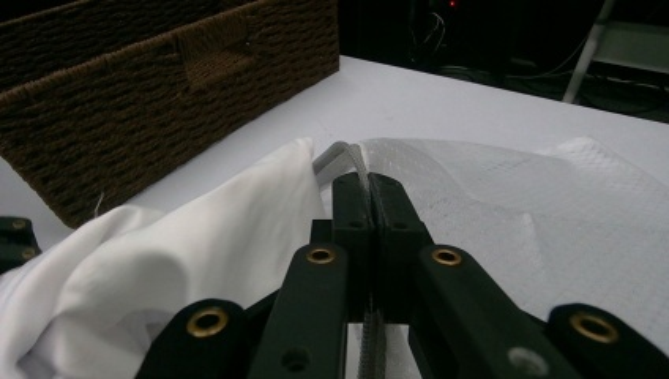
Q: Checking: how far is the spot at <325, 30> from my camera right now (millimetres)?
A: 434 millimetres or so.
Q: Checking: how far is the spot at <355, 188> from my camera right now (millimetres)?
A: 108 millimetres or so.
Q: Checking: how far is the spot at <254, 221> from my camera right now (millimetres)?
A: 187 millimetres or so.
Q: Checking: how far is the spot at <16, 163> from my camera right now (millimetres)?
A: 253 millimetres or so.
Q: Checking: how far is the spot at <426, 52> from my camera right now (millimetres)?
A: 1673 millimetres or so.
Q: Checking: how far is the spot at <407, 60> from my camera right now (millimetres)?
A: 1602 millimetres or so.
